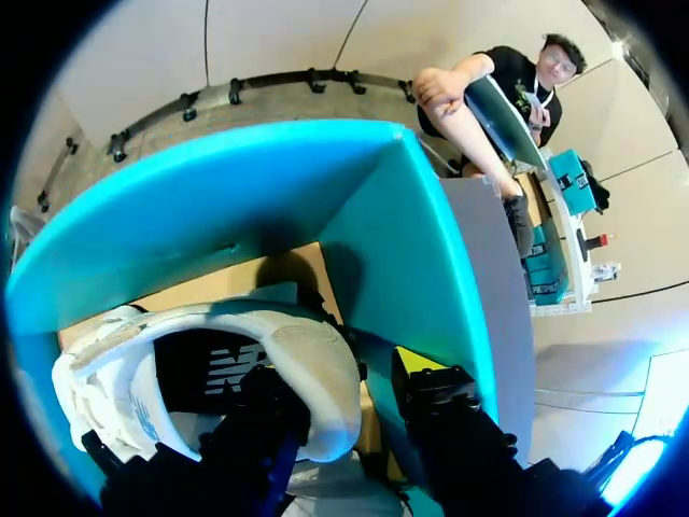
Q: So how much further back is pixel (388, 307) than the box wall at (409, 248), then?
A: 2.7 cm
Q: For the log: distance between pixel (367, 388) and pixel (546, 301)?
A: 122.6 cm
Q: Tell me the distance from the viewpoint to pixel (448, 127).
A: 53.9 cm
Q: Is pixel (546, 301) less than 150 cm away from where the picture was taken? (Y/N)
A: Y
Q: How far is pixel (305, 212) from me, looking through this camera?
A: 11.2 cm
Q: Find the depth of pixel (367, 388).
A: 18.1 cm
Q: What's the 3D distance pixel (388, 307) to pixel (305, 212)?
A: 6.4 cm
Q: So how far away from us is pixel (242, 279) in this picture?
A: 16.0 cm
